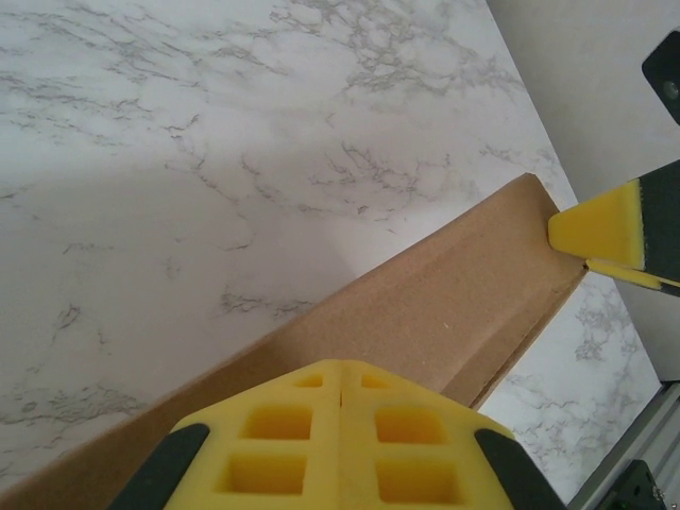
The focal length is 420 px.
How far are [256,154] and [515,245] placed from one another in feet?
0.675

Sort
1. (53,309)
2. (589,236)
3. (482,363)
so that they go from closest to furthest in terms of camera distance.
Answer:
(482,363) → (589,236) → (53,309)

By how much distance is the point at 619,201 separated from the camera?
0.160 metres

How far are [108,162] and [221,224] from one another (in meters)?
0.076

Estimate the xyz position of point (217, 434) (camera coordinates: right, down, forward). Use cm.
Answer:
(-1.8, 2.7, 6.2)

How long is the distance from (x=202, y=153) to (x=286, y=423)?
0.253 meters

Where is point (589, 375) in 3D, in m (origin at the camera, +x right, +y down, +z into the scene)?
(0.286, 0.140, 0.470)

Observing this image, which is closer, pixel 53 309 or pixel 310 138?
pixel 53 309

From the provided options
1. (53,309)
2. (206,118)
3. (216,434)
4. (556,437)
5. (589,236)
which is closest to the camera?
(216,434)

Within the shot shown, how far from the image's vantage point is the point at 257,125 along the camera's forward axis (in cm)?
32.3

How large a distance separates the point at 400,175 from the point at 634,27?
1.544 feet

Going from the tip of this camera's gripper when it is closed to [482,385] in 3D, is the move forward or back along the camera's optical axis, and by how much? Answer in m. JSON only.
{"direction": "forward", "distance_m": 0.050}

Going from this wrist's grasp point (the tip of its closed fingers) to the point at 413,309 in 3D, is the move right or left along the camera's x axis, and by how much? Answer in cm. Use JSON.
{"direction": "right", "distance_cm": 2.4}

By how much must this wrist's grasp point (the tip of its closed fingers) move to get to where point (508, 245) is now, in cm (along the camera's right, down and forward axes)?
(7.1, -3.3, 8.1)

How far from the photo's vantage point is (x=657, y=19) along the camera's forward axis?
56.1 cm

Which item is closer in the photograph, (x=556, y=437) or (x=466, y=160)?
(x=556, y=437)

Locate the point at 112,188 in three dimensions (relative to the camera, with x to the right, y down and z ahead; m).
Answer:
(-0.135, -0.039, 0.246)

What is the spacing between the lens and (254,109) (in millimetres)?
326

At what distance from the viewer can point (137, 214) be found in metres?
0.250

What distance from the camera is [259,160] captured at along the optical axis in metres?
0.313

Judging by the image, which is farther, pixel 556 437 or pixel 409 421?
pixel 556 437

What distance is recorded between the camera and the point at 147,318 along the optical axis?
0.234 metres

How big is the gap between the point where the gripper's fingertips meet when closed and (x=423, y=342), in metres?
0.049

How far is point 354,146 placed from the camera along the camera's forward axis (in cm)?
37.6

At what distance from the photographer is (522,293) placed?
17.1cm

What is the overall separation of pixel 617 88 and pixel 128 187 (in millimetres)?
676

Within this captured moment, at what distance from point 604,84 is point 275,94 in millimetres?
543
